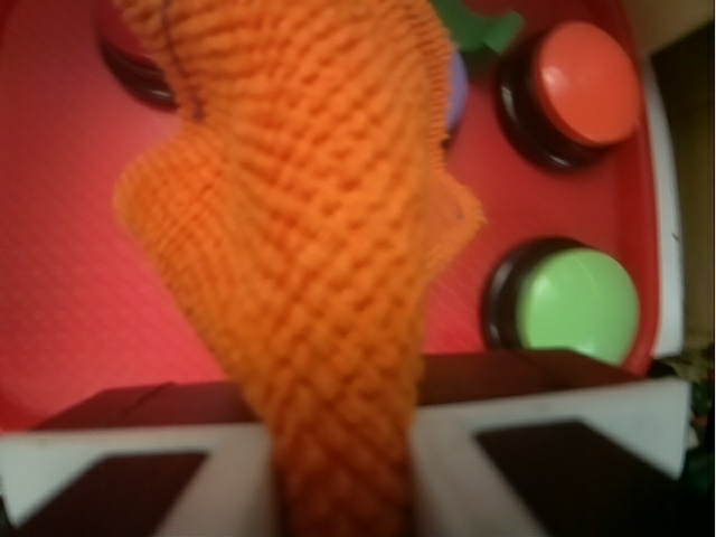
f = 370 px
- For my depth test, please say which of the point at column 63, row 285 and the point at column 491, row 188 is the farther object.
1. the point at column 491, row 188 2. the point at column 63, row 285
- 1.
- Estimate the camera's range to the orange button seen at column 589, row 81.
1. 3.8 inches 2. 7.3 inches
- 2.
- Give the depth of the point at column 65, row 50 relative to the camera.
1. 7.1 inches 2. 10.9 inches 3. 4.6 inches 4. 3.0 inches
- 1.
